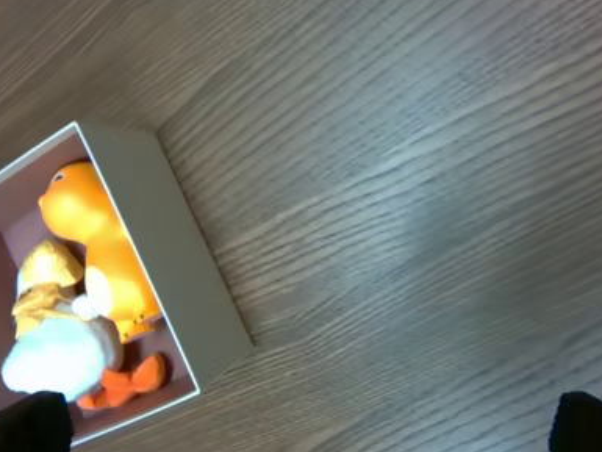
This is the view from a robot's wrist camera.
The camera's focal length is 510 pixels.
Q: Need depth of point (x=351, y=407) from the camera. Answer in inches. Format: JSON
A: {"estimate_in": 15.0}
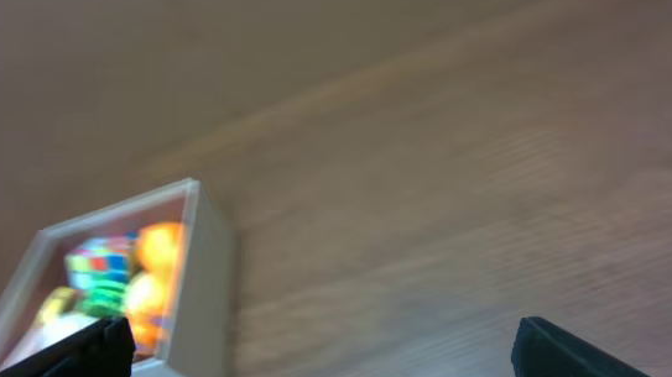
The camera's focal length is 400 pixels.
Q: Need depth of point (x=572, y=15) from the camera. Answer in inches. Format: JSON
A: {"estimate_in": 22.2}
